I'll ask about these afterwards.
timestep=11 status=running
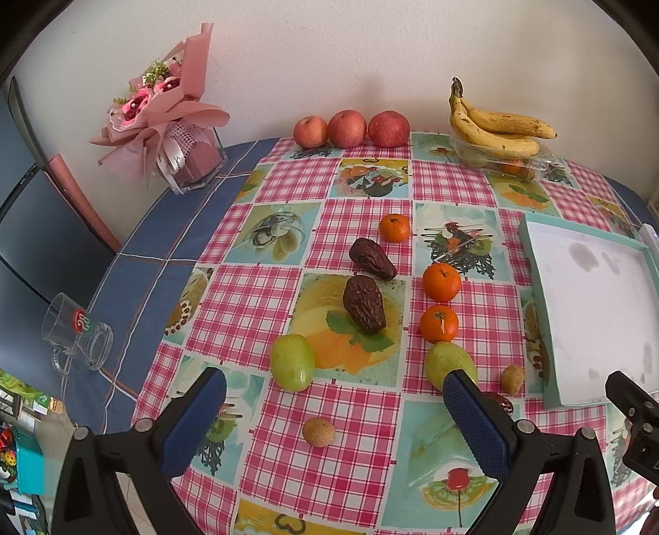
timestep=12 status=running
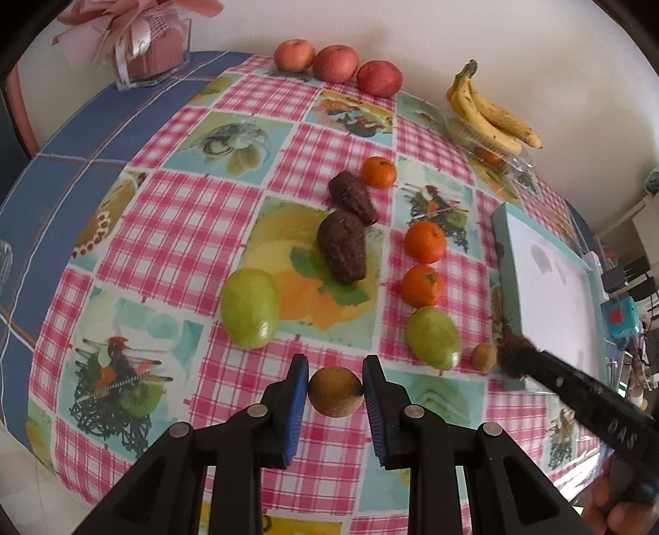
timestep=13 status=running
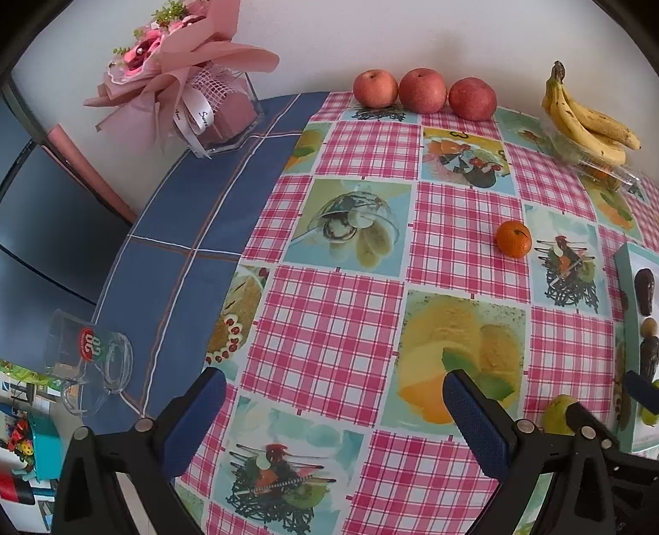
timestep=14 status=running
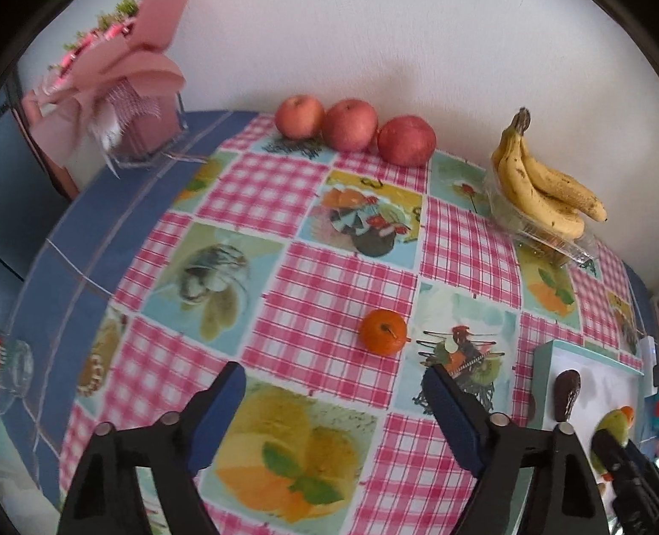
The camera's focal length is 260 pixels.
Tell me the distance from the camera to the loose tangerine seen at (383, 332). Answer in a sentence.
The depth at the loose tangerine seen at (383, 332) is 18.3 centimetres.
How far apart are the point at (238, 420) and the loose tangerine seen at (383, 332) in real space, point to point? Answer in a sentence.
The Euclidean distance from the point at (238, 420) to the loose tangerine seen at (383, 332) measures 13.1 centimetres.
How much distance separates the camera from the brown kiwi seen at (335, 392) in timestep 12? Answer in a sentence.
The brown kiwi seen at (335, 392) in timestep 12 appears at a camera distance of 10.0 centimetres.
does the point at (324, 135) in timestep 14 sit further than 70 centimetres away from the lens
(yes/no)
No
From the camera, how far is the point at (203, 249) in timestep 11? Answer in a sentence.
The point at (203, 249) in timestep 11 has a depth from the camera of 36.9 centimetres.
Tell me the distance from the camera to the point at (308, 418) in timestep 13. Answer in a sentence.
The point at (308, 418) in timestep 13 appears at a camera distance of 18.5 centimetres.
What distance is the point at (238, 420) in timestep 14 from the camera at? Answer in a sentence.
The depth at the point at (238, 420) in timestep 14 is 16.7 centimetres.
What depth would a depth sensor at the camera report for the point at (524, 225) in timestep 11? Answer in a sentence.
Measured from the camera, the point at (524, 225) in timestep 11 is 25.1 centimetres away.
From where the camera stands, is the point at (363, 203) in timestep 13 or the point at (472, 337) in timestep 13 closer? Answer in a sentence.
The point at (363, 203) in timestep 13 and the point at (472, 337) in timestep 13 differ in depth, and the closer of them is the point at (472, 337) in timestep 13.
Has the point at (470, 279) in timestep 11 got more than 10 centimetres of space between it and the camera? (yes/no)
Yes
